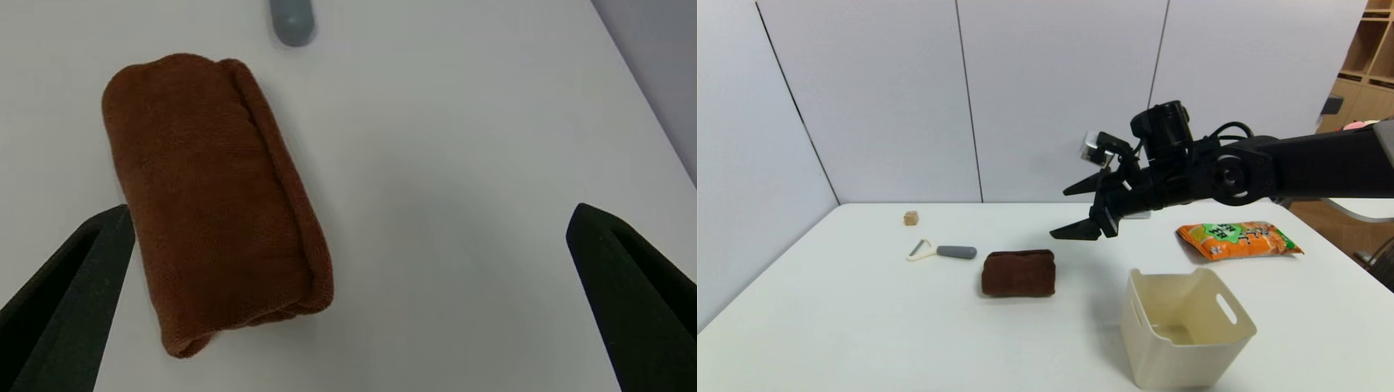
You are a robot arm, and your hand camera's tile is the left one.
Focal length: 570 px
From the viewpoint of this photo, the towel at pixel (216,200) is 22.7 centimeters away.
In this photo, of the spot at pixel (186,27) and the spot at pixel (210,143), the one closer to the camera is the spot at pixel (210,143).
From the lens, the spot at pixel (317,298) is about 22.7 centimeters away.
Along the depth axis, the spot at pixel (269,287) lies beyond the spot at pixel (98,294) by 12.4 centimeters.
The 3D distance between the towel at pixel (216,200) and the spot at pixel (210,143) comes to 2.6 centimeters.
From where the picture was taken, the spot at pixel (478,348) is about 28.3 centimeters away.
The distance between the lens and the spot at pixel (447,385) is 27.1 centimeters.
